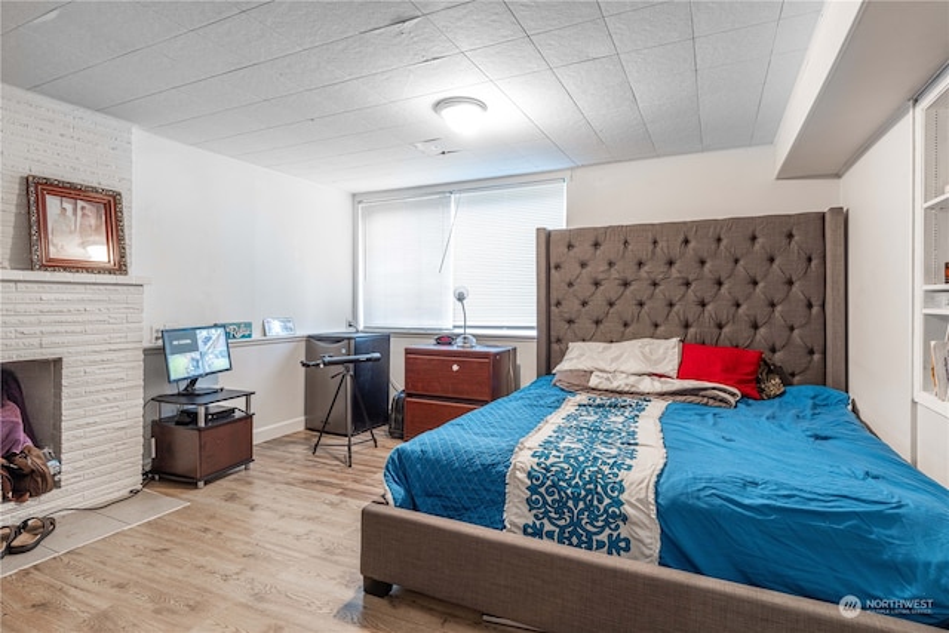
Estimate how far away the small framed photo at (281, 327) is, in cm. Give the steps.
Endpoints: (262, 328), (295, 326)
Real span ≈ 27.4 cm
Span in the image = √((295 - 262)² + (328 - 326)²) = 33 px
Focal length ≈ 490 px
Depth = focal length × real span / span in the image = 490 × 27.4 / 33 = 406.8 cm
